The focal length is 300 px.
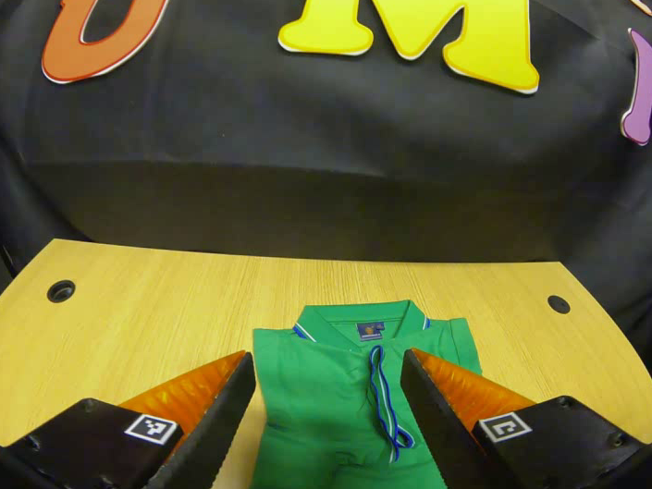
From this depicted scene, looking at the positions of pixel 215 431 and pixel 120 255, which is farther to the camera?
pixel 120 255

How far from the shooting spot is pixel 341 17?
0.25 m

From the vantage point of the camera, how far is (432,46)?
26.5cm

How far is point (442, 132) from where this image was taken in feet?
1.12

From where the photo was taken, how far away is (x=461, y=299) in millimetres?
414

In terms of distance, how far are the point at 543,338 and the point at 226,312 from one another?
462mm

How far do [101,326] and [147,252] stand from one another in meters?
0.17

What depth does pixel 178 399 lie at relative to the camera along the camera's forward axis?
0.291 ft

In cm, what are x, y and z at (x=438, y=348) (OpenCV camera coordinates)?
(13.9, 14.8, 32.8)

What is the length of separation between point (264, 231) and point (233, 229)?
0.05m

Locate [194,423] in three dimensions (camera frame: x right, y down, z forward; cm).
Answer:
(-4.5, 6.9, 7.6)

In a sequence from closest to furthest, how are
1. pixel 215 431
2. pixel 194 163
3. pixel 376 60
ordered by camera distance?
pixel 215 431, pixel 376 60, pixel 194 163

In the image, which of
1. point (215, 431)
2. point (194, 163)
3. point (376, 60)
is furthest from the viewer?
point (194, 163)

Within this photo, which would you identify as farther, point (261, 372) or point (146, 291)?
point (146, 291)

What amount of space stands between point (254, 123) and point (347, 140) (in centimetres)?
11.9

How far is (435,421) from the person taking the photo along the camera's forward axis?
9.0cm

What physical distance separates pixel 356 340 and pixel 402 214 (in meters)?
0.21

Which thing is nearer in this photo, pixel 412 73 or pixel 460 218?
pixel 412 73

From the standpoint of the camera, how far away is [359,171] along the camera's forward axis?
0.37 metres

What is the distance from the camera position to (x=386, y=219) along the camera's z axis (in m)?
0.42

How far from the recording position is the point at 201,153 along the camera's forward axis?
0.35 meters

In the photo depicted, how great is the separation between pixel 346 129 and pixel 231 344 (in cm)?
32.5

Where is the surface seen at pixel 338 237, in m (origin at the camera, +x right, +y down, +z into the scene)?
(0.018, -0.013, 0.443)
